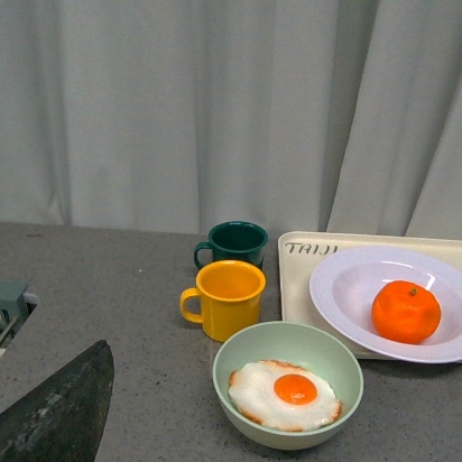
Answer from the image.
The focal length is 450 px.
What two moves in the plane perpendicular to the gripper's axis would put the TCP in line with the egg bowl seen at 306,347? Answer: 4.3 centimetres to the right / 22.7 centimetres down.
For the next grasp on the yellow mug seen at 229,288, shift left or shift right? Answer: Left.
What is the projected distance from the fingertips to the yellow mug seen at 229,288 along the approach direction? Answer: ~37.4 centimetres.
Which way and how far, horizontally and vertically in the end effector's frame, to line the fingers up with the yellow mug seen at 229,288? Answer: 4.0 centimetres to the left / 21.2 centimetres down.
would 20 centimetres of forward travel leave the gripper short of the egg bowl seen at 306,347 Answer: Yes.
